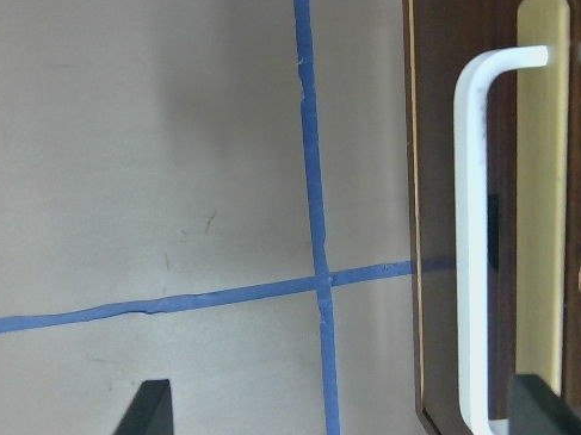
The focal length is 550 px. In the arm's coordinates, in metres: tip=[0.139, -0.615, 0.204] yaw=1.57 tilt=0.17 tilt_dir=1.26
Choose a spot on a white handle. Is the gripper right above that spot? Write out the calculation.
White handle: at (480, 72)
Going straight down, the gripper lands at: (263, 227)
Offset right in the image ≈ 0.064 m
Offset up in the image ≈ 0.091 m
Image right, in the arm's axes = (cos(yaw), sin(yaw)) = (cos(1.57), sin(1.57)) = (0.001, 1.000)
Image up, in the arm's axes = (-sin(yaw), cos(yaw)) = (-1.000, 0.001)
Move = offset right * image right + offset up * image up = 0.064 * (0.001, 1.000) + 0.091 * (-1.000, 0.001) = (-0.091, 0.064) m
New position = tip + move = (0.139, -0.615) + (-0.091, 0.064) = (0.048, -0.551) m
Distance to move = sqrt((-0.091)^2 + 0.064^2) = 0.111 m
Lined up (within 0.02 m)? 0.111 >= 0.02, so no
